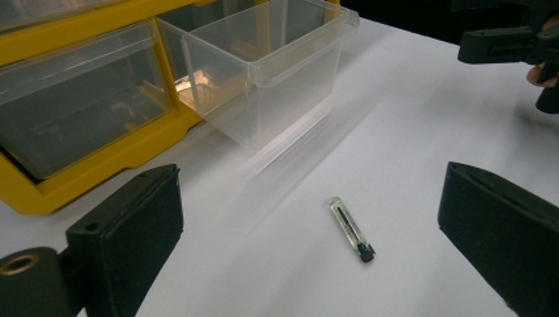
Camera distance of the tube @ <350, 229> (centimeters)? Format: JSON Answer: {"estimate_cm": 20.6}
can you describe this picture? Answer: a gripper with two black fingers is over a white table with a small clear, black-ended item on it, next to a yellow-framed cabinet with a clear plastic drawer pulled open.
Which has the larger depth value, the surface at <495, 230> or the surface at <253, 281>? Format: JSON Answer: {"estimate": "surface at <253, 281>"}
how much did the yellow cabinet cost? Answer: i can't tell its price from a photo.
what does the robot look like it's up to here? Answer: it seems to be getting ready to pick up a small item from the table, maybe to put it in a drawer.
